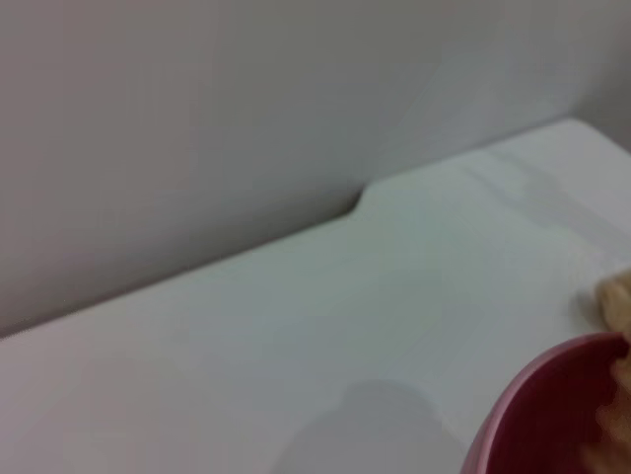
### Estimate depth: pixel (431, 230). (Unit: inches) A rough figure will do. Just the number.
20

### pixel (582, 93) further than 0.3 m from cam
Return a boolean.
true

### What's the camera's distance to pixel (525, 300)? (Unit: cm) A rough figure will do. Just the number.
47

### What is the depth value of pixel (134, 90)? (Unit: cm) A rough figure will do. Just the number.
30

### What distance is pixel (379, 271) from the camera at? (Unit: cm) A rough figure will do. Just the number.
45

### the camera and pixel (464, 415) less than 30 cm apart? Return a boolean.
false

